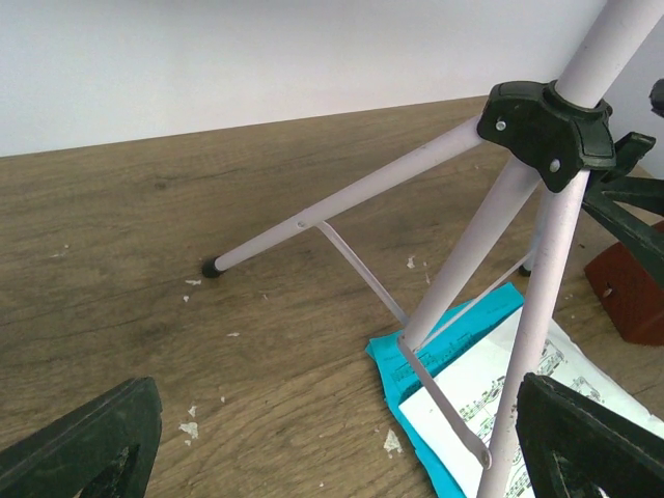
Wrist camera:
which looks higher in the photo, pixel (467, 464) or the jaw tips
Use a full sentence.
The jaw tips are higher in the photo.
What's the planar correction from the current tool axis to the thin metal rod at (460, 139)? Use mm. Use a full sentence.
In the gripper's frame, pointing the fingers straight at the thin metal rod at (460, 139) calls for a shift of 60 mm to the right and 38 mm up.
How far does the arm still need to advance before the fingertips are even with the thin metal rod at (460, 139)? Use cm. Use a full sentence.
For the fingertips to be even with the thin metal rod at (460, 139), the arm must advance 13.0 cm.
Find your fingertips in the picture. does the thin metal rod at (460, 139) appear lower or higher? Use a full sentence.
In the picture, the thin metal rod at (460, 139) appears higher than the fingertips.
